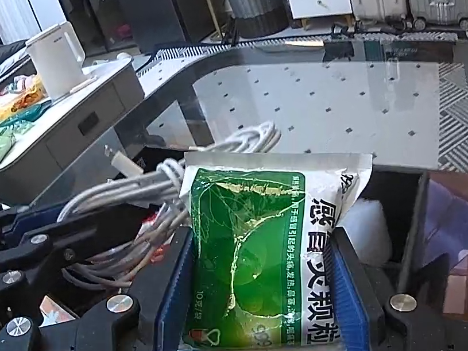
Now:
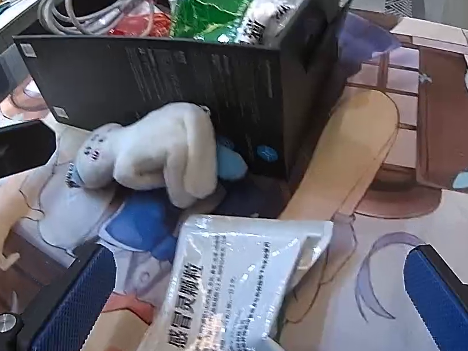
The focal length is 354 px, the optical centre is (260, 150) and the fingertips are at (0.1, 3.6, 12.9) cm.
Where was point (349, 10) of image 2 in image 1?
[429, 180]
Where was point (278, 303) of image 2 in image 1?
out of view
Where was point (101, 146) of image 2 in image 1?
out of view
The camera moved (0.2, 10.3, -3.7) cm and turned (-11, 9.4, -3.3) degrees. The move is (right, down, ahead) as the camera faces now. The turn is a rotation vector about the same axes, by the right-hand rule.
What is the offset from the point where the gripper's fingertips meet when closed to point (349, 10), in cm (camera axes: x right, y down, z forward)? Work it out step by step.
In image 1: (429, 180)
Lens distortion: too large to triangulate
Depth ≈ 29.5 cm
Right of the camera ≈ 8.1 cm
Down from the camera ≈ -12.7 cm
Offset = (right, down, depth) - fingertips = (8.1, -12.7, 29.5) - (0.1, 3.6, 12.9) = (8.0, -16.3, 16.6) cm
Between the fingers? no
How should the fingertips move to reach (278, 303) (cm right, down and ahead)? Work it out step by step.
In image 1: out of view, so can't triangulate
Depth ≈ 11.7 cm
Right of the camera ≈ 0.6 cm
Down from the camera ≈ 5.4 cm
Offset = (right, down, depth) - fingertips = (0.6, 5.4, 11.7) - (0.1, 3.6, 12.9) = (0.5, 1.8, -1.2) cm
Between the fingers? maybe
